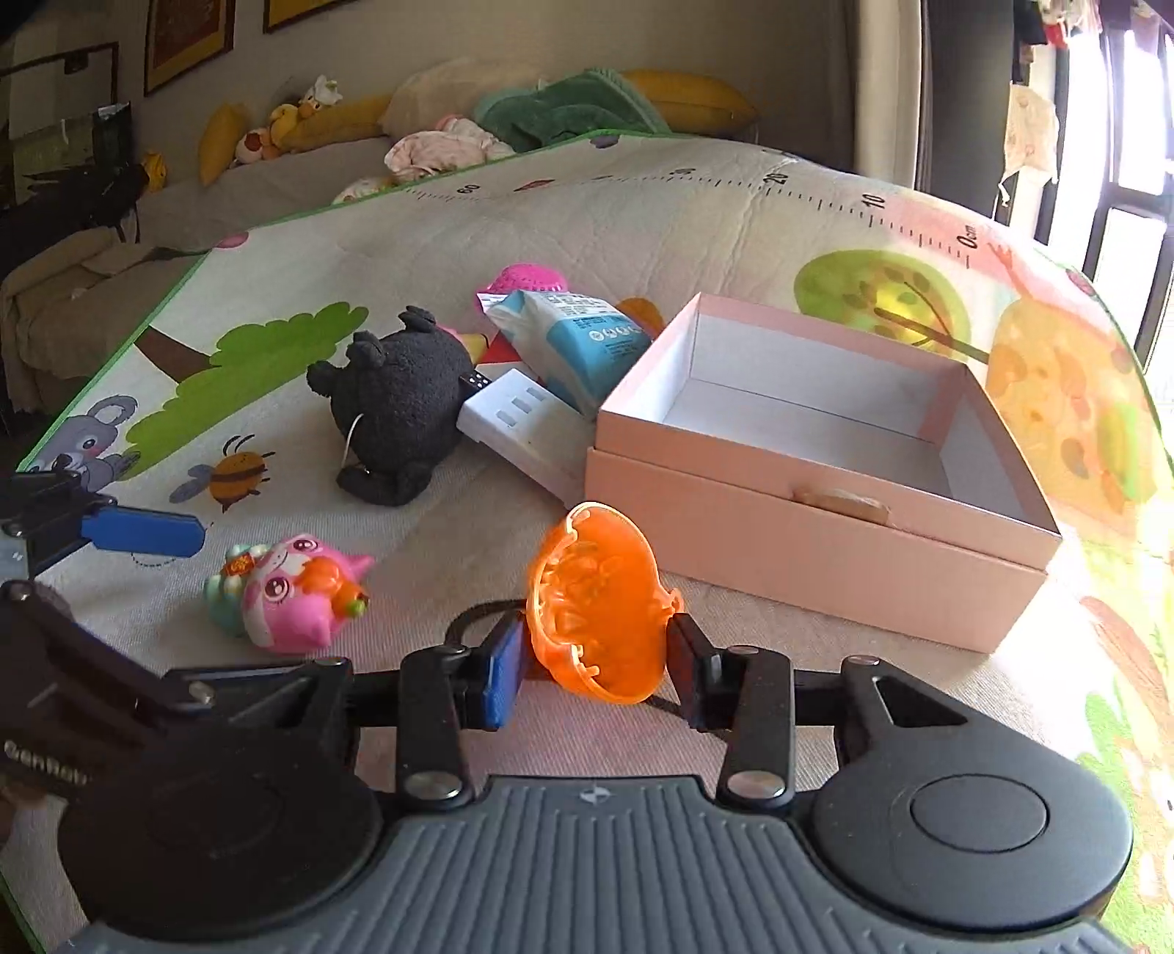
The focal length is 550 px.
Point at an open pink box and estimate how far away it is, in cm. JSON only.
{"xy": [815, 529], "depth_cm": 19.5}
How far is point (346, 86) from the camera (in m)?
1.106
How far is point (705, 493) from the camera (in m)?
0.204
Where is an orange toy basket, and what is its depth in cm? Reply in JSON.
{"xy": [596, 605], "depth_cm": 13.3}
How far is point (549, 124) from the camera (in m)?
0.844
